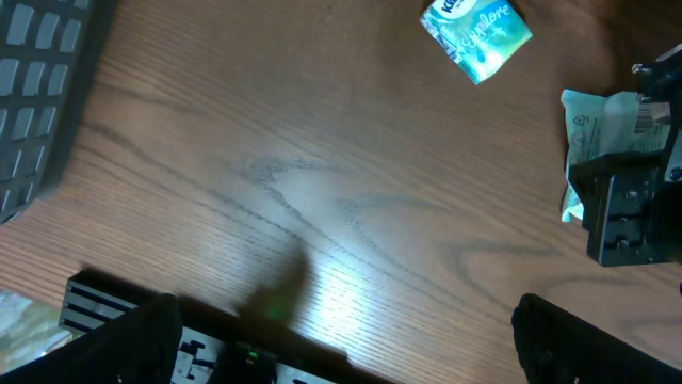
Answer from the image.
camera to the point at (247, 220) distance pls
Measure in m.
0.34 metres
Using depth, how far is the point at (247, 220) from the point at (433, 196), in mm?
182 millimetres
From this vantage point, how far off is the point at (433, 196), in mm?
331 millimetres
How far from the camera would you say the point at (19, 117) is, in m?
0.25 metres
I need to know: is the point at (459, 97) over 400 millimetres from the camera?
No
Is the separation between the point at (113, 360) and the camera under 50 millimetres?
No
